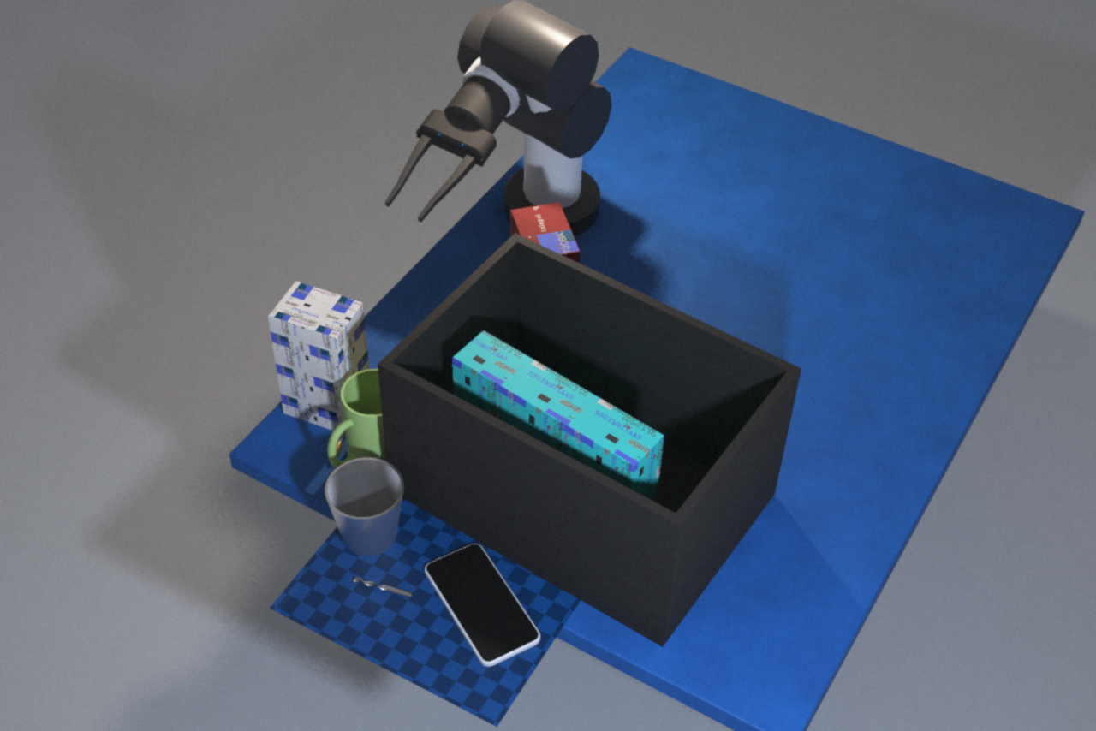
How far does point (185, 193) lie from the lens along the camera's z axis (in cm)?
311.4

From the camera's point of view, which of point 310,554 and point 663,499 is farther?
point 310,554

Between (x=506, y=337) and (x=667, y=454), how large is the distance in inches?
9.65

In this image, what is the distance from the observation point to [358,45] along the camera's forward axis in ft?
11.443

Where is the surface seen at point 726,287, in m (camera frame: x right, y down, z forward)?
(0.242, -0.106, 2.030)

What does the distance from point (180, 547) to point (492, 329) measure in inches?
37.36

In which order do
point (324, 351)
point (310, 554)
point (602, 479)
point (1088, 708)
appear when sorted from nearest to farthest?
point (602, 479)
point (324, 351)
point (1088, 708)
point (310, 554)

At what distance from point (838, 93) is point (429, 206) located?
1.800m

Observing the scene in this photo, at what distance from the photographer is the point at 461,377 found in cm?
166.5

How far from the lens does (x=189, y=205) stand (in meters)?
3.091

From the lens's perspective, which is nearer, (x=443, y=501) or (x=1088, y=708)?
(x=443, y=501)

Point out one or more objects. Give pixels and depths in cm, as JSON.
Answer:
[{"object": "cup", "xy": [366, 498], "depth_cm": 173.5}, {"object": "box", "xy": [317, 351], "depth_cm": 174.1}]

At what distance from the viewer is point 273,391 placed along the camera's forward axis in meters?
2.741

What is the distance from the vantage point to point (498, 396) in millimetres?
1639

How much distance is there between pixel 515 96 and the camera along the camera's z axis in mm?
1923

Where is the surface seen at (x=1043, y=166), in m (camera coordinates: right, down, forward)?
(1.072, -0.431, 3.236)

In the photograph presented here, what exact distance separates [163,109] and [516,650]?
2069 millimetres

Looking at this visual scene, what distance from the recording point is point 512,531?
1.671 m
